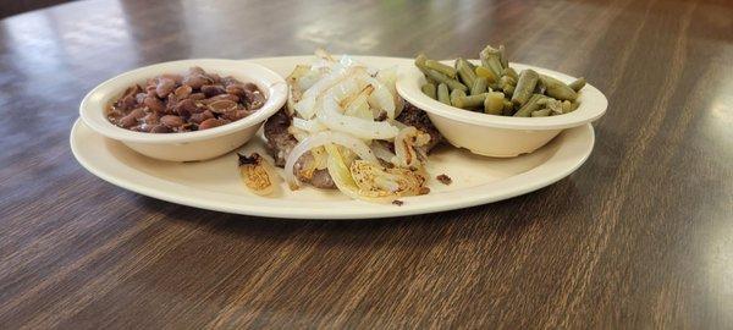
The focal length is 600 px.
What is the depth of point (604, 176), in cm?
34.6
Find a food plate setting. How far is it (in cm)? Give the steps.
Location: (339, 135)
Edges: (71, 138), (591, 127)
Apparent size = √((591 - 71)² + (138 - 127)²) = 520 px
Physical size ≈ 30.3 cm
Depth = focal length × physical size / apparent size = 600 × 30.3 / 520 = 35.0 cm
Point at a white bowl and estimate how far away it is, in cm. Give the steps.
Location: (500, 126)
Edges: (400, 94), (600, 116)
Apparent size = √((600 - 400)² + (116 - 94)²) = 201 px
Physical size ≈ 11.5 cm
Depth = focal length × physical size / apparent size = 600 × 11.5 / 201 = 34.3 cm
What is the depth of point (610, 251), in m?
0.289
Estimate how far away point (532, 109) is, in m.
0.344
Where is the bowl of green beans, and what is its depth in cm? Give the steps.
Location: (497, 100)
Edges: (397, 91), (602, 113)
Apparent size = √((602 - 397)² + (113 - 91)²) = 206 px
Physical size ≈ 12.1 cm
Depth = focal length × physical size / apparent size = 600 × 12.1 / 206 = 35.2 cm
